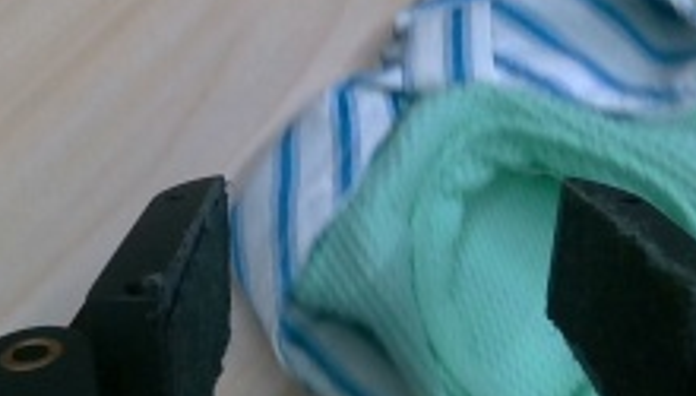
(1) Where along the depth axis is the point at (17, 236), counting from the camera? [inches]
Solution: The distance between the lens and the point at (17, 236) is 6.3 inches.
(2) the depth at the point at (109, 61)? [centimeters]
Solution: From where the picture was taken, the point at (109, 61) is about 18.2 centimeters away.
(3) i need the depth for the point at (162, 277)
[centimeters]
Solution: Along the camera's viewing axis, the point at (162, 277) is 7.4 centimeters out.
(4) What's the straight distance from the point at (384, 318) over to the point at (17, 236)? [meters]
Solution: The real-world distance between the point at (384, 318) and the point at (17, 236) is approximately 0.089 meters.
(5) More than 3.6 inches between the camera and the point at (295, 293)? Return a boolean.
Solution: true
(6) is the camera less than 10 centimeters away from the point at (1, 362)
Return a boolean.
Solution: true
